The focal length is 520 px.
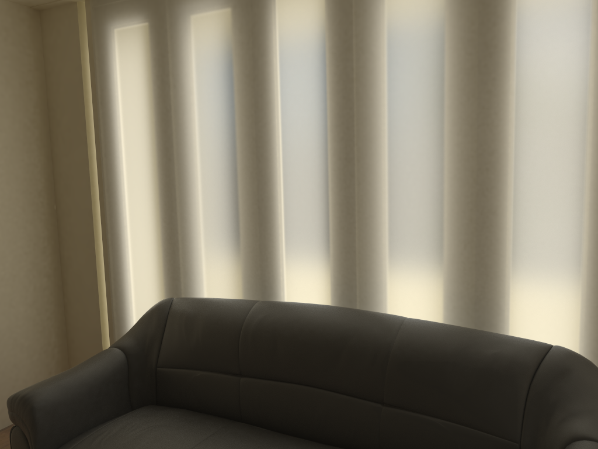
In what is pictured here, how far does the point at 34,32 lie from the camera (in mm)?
3301

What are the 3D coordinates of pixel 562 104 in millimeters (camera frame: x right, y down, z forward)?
(1022, -464, 2011)

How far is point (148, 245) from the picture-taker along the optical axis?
3.11 meters

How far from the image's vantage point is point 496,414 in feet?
6.08

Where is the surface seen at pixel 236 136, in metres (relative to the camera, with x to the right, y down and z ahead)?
(-0.33, -0.46, 2.72)

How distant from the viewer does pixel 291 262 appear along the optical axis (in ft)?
8.72

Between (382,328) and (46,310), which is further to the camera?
(46,310)

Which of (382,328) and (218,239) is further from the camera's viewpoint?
(218,239)

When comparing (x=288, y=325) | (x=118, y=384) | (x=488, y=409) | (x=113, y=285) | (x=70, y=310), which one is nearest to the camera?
(x=488, y=409)

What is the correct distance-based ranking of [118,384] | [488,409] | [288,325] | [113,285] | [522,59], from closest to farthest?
[488,409], [522,59], [288,325], [118,384], [113,285]

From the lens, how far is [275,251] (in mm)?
2695

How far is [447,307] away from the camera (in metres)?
2.31

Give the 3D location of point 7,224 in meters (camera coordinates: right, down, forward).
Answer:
(-1.79, 0.00, 3.19)

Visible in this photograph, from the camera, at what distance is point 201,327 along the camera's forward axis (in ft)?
8.17

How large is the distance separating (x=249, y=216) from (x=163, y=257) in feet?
2.20

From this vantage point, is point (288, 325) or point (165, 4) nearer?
point (288, 325)

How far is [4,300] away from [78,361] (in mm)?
675

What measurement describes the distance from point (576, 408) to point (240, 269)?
1.68m

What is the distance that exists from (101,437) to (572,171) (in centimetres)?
221

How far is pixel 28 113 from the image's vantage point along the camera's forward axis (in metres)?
3.28

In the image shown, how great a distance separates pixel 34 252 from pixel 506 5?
3.04 metres

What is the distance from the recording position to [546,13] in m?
2.00

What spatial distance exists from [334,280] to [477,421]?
933mm
